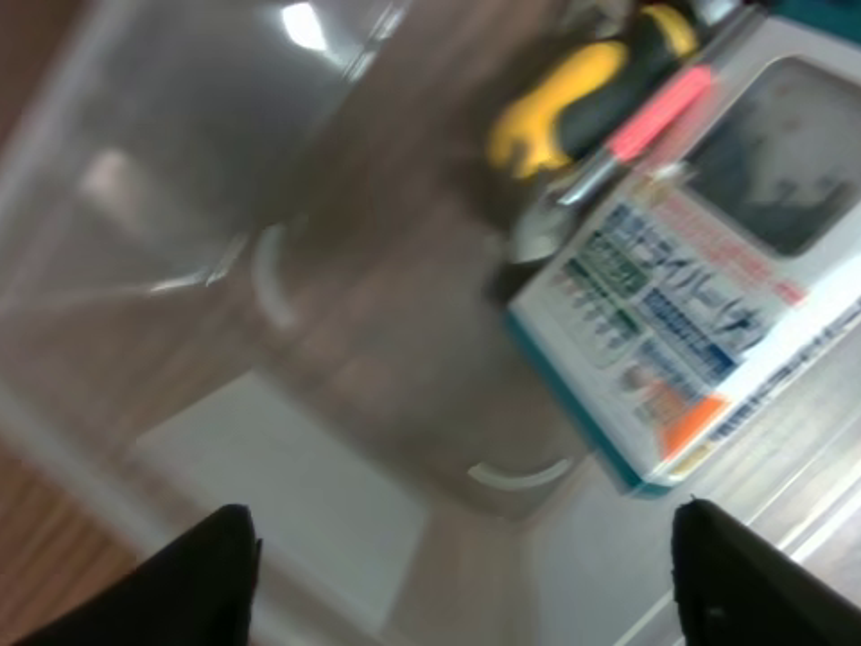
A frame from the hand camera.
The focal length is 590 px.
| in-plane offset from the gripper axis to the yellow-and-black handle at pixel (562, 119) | right: 0.9 in, up: 2.0 in |
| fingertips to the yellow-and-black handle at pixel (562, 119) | 4.8 in |
